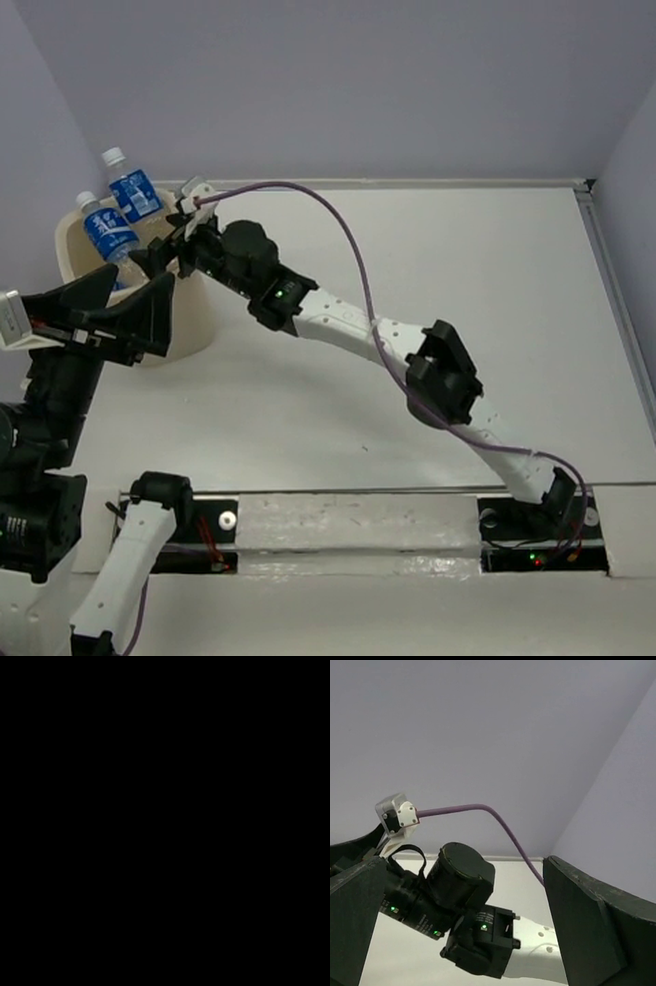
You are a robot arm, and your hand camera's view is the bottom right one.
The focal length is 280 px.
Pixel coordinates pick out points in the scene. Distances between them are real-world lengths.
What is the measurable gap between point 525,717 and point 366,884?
2.521ft

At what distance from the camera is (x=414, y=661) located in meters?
0.608

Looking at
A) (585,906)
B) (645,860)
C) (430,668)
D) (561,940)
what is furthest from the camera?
(645,860)

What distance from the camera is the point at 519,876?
103.1cm

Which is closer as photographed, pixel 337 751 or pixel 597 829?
pixel 337 751

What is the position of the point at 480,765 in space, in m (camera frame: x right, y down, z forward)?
(-0.038, -0.168, 0.833)

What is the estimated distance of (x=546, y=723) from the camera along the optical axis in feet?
2.773

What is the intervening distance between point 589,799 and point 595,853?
202 millimetres

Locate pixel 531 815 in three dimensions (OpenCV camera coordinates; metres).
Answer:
(0.140, -0.028, 1.052)

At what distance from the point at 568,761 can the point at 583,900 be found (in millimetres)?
933

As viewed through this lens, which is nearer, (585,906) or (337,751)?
(585,906)

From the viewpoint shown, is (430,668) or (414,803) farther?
(414,803)

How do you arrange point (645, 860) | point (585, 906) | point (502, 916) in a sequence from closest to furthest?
point (585, 906) → point (502, 916) → point (645, 860)

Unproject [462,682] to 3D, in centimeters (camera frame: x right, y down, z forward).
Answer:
(-7.4, -33.7, 67.7)

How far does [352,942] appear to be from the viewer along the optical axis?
10.7cm

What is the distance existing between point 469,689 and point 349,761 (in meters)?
0.342

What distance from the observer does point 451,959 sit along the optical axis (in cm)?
32.1

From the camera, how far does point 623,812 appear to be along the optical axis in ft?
3.176

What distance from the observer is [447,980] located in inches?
23.21

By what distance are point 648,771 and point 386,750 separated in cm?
77.8

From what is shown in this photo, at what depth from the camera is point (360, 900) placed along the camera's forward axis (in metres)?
0.115

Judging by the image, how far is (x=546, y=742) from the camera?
887 mm

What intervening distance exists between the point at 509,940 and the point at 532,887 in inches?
27.15
